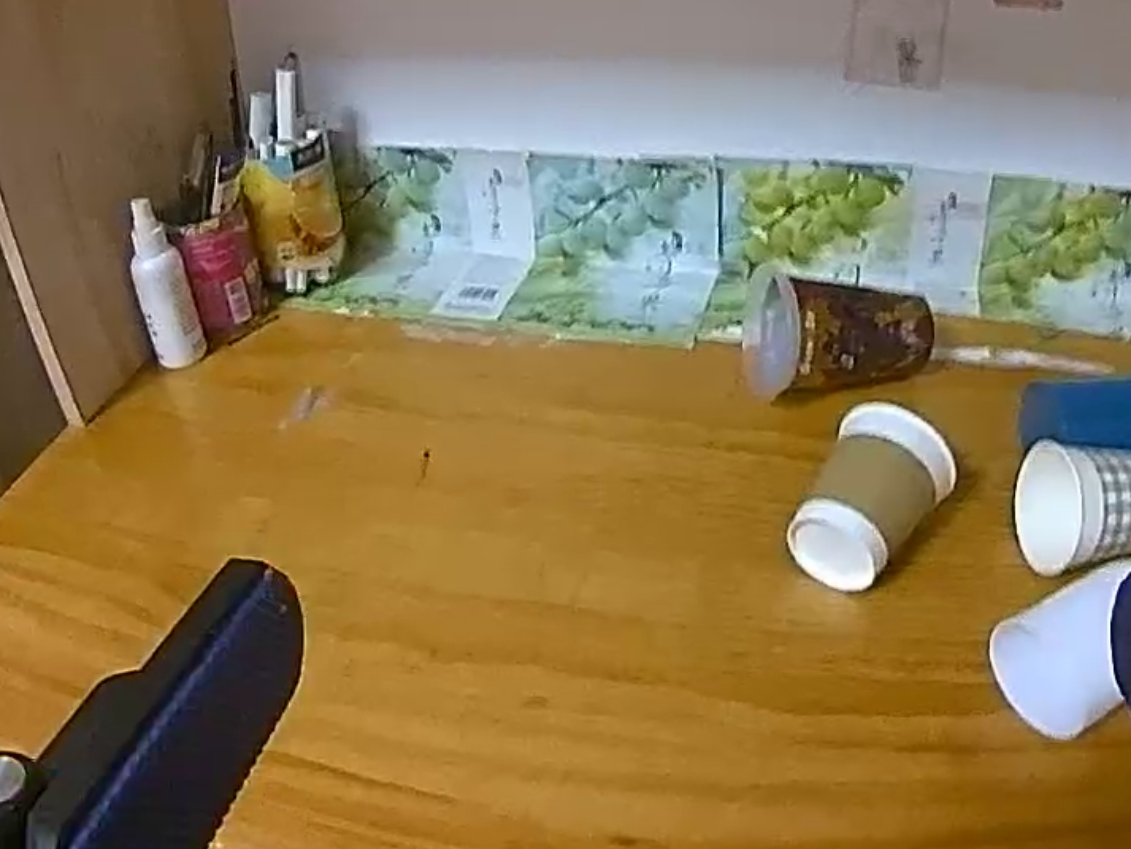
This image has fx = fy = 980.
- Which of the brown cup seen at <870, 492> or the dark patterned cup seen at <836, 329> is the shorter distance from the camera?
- The brown cup
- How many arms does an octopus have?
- Eight arms
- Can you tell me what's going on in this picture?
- Several cups lie on their sides on a wooden desk, with a spray bottle and pen holders in the back left corner and a dark gripper finger at the lower left.
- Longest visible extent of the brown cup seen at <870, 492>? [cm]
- About 10.2cm
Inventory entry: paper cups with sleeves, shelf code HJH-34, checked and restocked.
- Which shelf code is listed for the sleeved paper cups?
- HJH-34
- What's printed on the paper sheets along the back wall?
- They show bunches of round green fruit that look like grapes.
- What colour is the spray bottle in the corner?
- The spray bottle is white.
